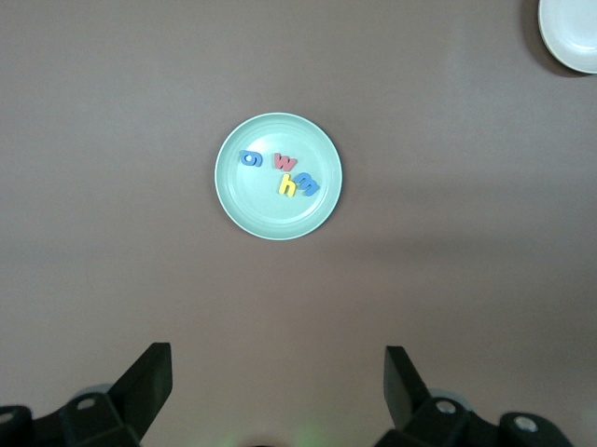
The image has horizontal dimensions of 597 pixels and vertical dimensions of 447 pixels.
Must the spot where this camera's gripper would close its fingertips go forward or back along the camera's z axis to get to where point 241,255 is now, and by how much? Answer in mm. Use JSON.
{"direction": "forward", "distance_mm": 455}

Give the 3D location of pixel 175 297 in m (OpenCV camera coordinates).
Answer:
(-0.221, 0.123, 0.634)

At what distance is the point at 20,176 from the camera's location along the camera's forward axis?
1.924 feet

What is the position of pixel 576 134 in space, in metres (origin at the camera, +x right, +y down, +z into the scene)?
(0.450, -0.152, 0.585)

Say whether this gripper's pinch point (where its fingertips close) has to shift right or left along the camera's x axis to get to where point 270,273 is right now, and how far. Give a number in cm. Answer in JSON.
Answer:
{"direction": "left", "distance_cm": 4.2}

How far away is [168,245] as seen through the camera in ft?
2.014

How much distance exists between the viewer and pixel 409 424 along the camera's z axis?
0.315 feet

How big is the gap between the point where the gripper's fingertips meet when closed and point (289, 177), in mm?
446

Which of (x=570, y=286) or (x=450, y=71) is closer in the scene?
(x=450, y=71)

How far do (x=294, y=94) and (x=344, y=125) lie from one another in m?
0.093

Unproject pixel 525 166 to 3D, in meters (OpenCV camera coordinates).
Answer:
(0.371, -0.102, 0.594)

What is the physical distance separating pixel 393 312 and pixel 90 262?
0.535m

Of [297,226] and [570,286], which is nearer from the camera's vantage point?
[297,226]

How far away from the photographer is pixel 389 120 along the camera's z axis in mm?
576

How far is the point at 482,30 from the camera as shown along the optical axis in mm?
551

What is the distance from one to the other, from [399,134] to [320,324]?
353 millimetres

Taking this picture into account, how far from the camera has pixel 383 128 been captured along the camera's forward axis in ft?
1.898

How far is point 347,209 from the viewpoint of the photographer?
605 millimetres

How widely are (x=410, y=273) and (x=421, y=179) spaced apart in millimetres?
164

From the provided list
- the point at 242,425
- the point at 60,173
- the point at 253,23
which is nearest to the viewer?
the point at 253,23

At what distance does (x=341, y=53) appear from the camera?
21.83 inches

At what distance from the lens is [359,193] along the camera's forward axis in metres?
0.600

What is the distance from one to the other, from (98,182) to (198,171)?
0.167 m

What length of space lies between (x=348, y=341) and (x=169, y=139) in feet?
1.525

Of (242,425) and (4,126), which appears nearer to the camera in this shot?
(4,126)

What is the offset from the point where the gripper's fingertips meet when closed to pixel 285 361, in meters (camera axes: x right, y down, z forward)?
(-0.018, 0.185, 0.499)

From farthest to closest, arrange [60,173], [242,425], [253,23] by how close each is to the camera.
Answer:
[242,425] → [60,173] → [253,23]
